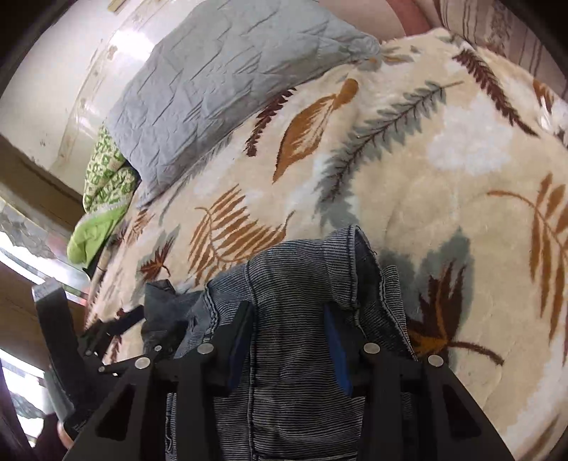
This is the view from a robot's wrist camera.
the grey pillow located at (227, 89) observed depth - 31 cm
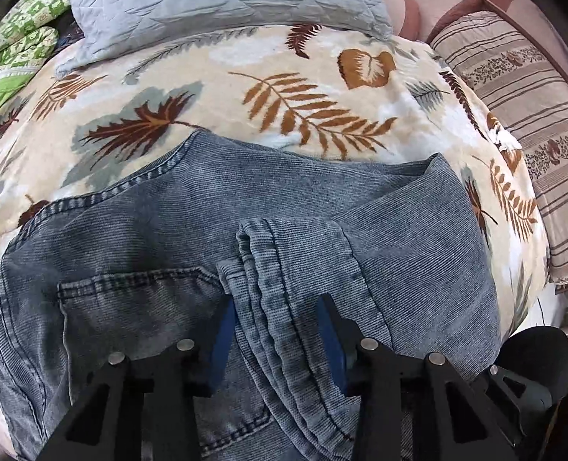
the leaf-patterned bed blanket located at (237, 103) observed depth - 21 cm
